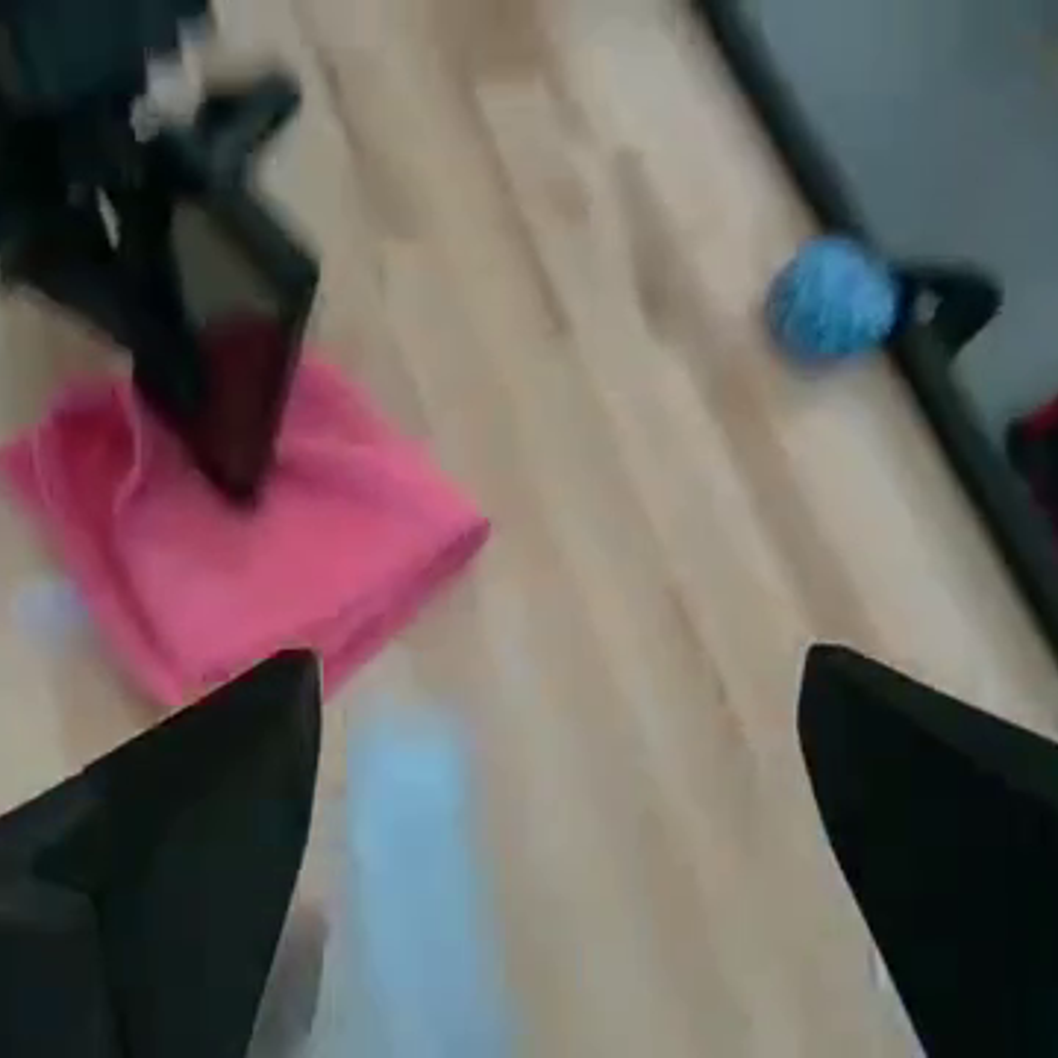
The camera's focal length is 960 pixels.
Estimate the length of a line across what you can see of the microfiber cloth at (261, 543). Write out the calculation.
Actual size ≈ 15.9 cm
Endpoints: (119, 379), (363, 661)
Size in the image = √((363 − 119)² + (661 − 379)²) = 373 px
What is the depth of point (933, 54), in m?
2.367
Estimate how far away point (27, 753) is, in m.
0.341
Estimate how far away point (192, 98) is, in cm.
49.6
